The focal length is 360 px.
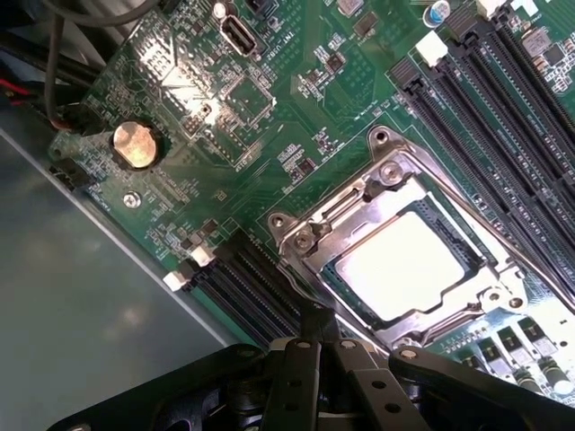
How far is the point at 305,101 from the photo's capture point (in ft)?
0.447

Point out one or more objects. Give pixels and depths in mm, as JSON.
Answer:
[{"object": "green motherboard", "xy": [269, 116], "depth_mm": 141}, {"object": "cpu cover", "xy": [365, 189], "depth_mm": 141}, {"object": "coin battery", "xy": [137, 145], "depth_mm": 149}]

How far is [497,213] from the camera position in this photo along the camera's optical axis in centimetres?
13.7

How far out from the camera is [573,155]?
12.5cm

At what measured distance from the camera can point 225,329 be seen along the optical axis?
0.183 m

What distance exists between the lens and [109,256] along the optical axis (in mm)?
166

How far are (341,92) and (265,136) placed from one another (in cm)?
3.4

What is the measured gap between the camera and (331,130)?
0.139 metres

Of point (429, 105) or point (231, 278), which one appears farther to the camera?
point (231, 278)

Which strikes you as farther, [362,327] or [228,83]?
[362,327]

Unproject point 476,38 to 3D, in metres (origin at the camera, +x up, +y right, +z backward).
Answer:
(0.056, 0.058, -0.107)

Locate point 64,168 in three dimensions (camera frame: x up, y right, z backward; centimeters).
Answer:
(2.3, -9.9, -15.6)

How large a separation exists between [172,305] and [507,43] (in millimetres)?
173

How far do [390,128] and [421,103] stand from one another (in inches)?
0.54

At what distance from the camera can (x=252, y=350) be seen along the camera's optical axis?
10.4 centimetres

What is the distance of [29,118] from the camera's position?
165 mm

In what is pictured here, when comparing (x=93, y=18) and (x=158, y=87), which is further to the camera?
(x=158, y=87)

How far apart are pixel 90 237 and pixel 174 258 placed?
0.039 metres
